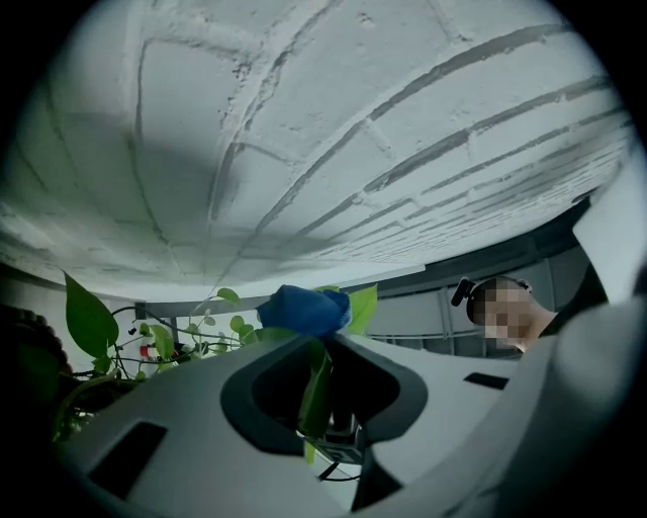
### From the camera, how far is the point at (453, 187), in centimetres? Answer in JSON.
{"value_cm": 16}

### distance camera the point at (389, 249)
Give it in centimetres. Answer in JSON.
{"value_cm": 47}

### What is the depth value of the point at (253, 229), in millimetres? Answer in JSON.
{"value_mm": 201}

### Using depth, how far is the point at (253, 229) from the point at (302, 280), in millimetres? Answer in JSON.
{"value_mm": 734}

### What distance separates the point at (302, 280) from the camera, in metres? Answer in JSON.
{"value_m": 0.91}

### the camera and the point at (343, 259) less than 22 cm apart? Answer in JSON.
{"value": false}

